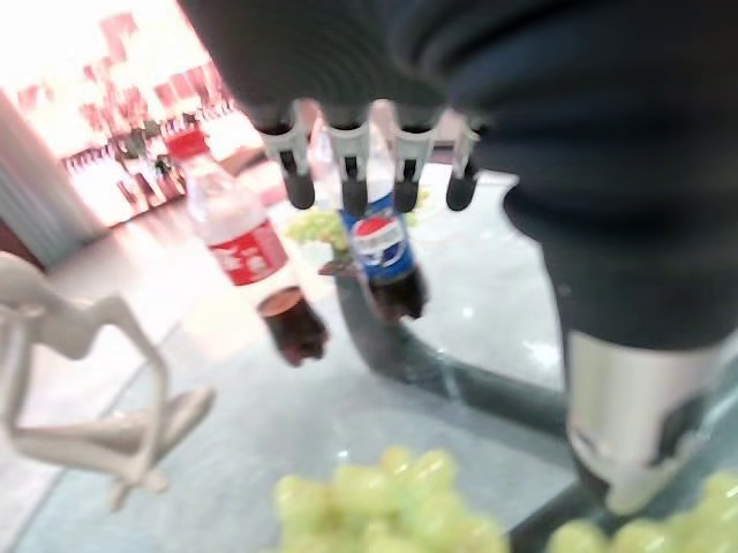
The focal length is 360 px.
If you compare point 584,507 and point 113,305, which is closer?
point 584,507

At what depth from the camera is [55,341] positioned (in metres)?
0.258

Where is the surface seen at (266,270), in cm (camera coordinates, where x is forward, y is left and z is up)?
(31.1, 9.5, 2.4)

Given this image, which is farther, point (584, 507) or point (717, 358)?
point (584, 507)

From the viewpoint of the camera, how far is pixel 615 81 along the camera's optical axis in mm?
38

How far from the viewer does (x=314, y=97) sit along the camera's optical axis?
0.085 metres

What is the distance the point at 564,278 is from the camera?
0.058m

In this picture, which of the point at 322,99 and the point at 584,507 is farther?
the point at 584,507

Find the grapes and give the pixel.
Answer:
(391,508)

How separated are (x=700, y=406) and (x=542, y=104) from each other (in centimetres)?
6.5

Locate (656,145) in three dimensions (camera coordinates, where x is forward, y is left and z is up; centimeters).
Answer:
(3.9, -3.1, 1.7)

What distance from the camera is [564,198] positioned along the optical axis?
5.0 centimetres

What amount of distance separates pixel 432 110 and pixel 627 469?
101 millimetres

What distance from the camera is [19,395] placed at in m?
0.233

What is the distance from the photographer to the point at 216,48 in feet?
0.212

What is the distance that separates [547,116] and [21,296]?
0.324 metres

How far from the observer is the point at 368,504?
14.0cm

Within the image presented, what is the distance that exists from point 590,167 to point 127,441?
360 mm
